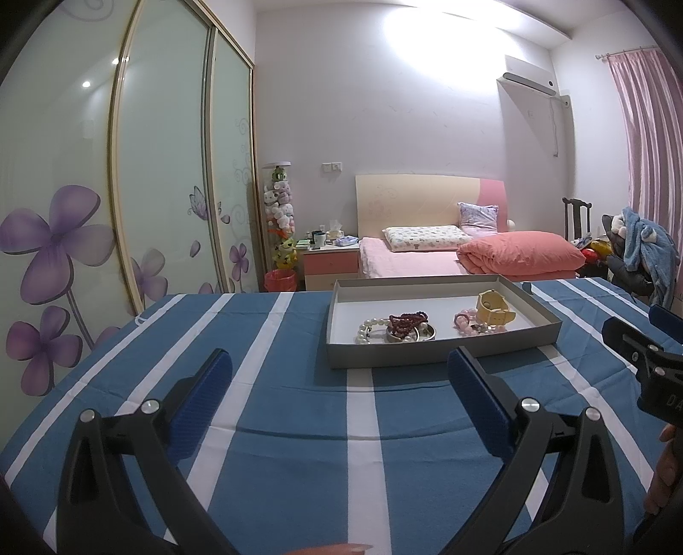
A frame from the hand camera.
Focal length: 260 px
Estimate the distance from the camera to the point at (301, 416). [cm] No need to be exact. 22 cm.
Estimate the distance from the camera to the striped cloth seen at (298, 448). [cm] No need to be exact. 18 cm.
Estimate the distance from the camera to the point at (477, 296). [cm] No need to be exact. 44 cm.
Estimate the distance from the camera to the point at (304, 121). [cm] No need to be exact. 201 cm.
Estimate the distance from the camera to the point at (426, 476). [cm] No need to be exact. 15 cm.
Estimate the distance from the camera to the point at (462, 303). [cm] No need to be exact. 42 cm.
I'm trying to tell which is farther from the camera, the point at (267, 211) or the point at (233, 105). The point at (267, 211).
Estimate the true distance between the point at (426, 476) and the striped cloth seen at (298, 448). [cm] No need to be exact. 11 cm.
